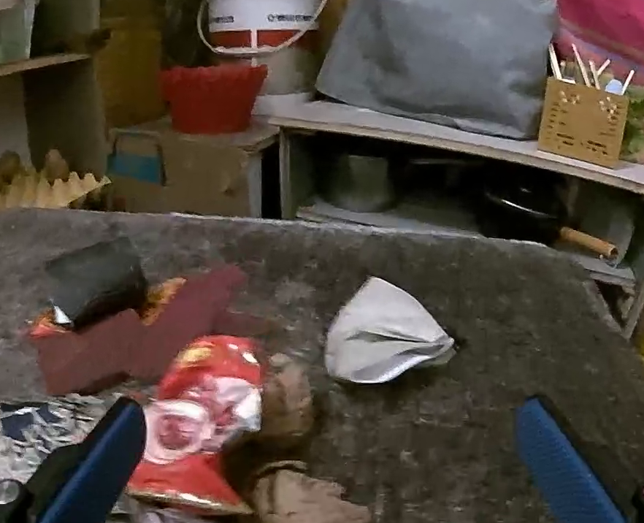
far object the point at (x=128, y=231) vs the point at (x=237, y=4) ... The point at (x=237, y=4).
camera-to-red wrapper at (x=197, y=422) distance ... 18.2 cm.
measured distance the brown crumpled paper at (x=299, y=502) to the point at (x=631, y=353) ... 29.3 cm.
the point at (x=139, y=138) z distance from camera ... 80.2 cm.
